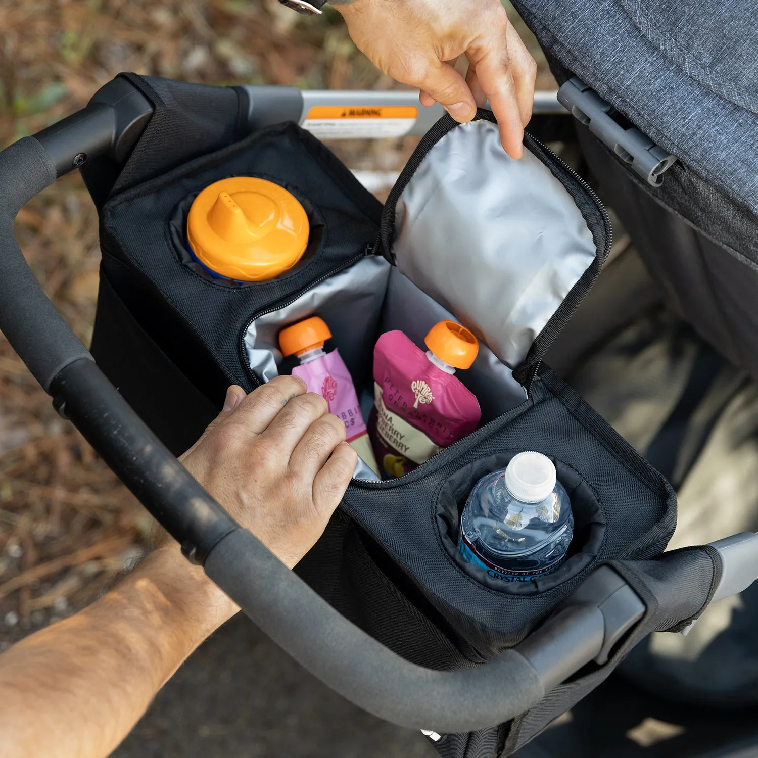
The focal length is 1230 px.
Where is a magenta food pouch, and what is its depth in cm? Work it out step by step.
Position in the image: (415, 406)
Opposite edges: (400, 331), (424, 460)
Apparent size = √((424 − 400)² + (460 − 331)²) = 131 px
Actual size ≈ 8.2 cm
Distance from the camera = focal length × actual size / apparent size = 1230 × 8.2 / 131 = 77.0 cm
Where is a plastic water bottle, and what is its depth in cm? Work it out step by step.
Position in the image: (518, 520)
Opposite edges: (496, 577), (542, 455)
Apparent size = √((542 − 496)² + (577 − 455)²) = 130 px
Actual size ≈ 7.3 cm
Distance from the camera = focal length × actual size / apparent size = 1230 × 7.3 / 130 = 69.1 cm
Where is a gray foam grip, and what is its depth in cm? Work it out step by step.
Position in the image: (364, 652)
Opposite edges: (204, 568), (507, 720)
Apparent size = √((507 − 204)² + (720 − 568)²) = 339 px
Actual size ≈ 15.1 cm
Distance from the camera = focal length × actual size / apparent size = 1230 × 15.1 / 339 = 54.8 cm
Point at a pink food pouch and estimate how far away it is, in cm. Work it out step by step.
Position in the image: (327, 380)
Opposite edges: (295, 324), (377, 472)
Apparent size = √((377 − 295)² + (472 − 324)²) = 169 px
Actual size ≈ 10.8 cm
Distance from the camera = focal length × actual size / apparent size = 1230 × 10.8 / 169 = 78.6 cm
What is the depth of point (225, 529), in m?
0.558
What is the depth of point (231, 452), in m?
0.664
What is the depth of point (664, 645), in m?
0.854
